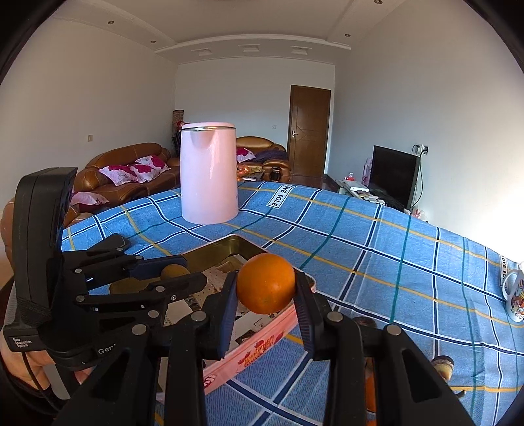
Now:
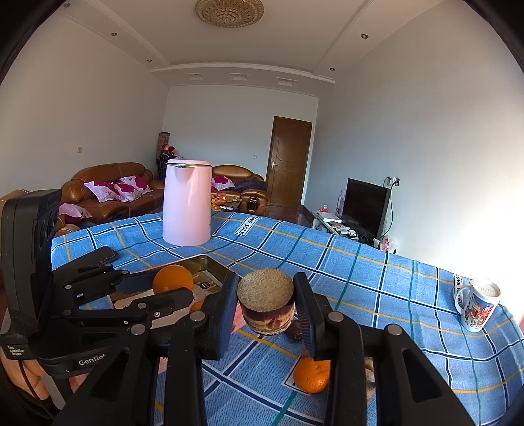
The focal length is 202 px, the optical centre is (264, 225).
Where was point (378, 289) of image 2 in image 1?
[433, 270]
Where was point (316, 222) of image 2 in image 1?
[342, 191]
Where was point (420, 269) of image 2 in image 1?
[470, 247]
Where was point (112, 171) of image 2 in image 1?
[127, 154]
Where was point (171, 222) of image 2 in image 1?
[190, 198]
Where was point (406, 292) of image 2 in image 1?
[459, 274]
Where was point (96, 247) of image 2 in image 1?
[104, 236]
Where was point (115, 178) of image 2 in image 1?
[131, 160]
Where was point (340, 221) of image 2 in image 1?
[367, 190]
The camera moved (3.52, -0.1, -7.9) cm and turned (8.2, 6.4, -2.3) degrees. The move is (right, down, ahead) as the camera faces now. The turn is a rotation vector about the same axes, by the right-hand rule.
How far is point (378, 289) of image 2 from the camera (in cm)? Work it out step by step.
Match in image 1: (433, 270)
Lens distortion: too large to triangulate
Estimated depth ≈ 37.4 cm
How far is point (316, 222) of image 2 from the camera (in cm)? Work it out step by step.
Match in image 1: (342, 191)
Lens distortion: too large to triangulate
Estimated depth ≈ 251.6 cm
